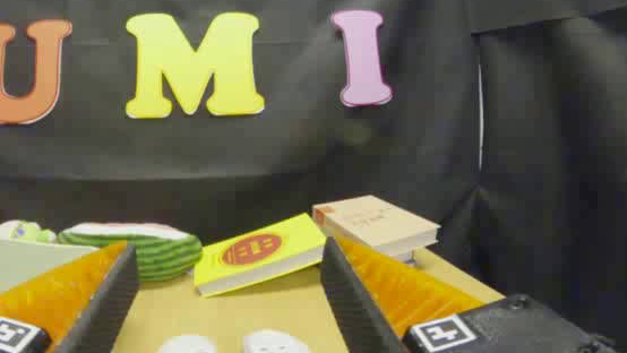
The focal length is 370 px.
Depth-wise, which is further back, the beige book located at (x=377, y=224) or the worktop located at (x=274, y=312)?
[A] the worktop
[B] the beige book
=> [B]
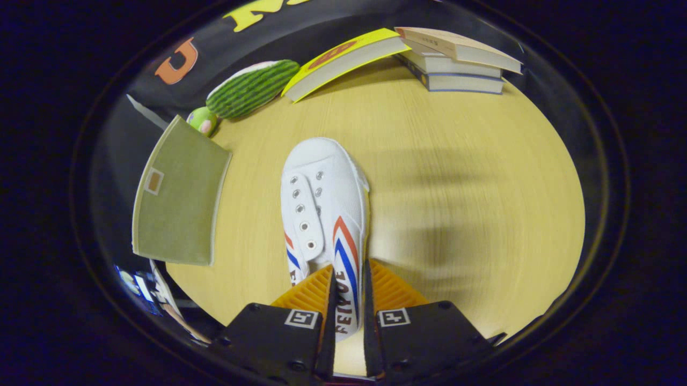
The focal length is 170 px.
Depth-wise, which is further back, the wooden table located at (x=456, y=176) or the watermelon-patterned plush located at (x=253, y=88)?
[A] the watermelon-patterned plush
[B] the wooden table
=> [A]
